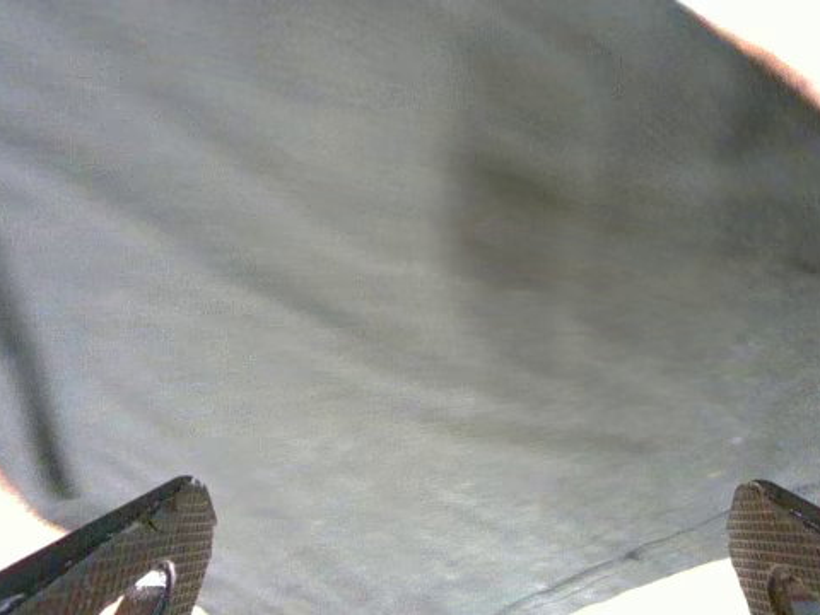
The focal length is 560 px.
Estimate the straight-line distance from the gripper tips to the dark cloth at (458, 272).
About 0.097 m straight-line.
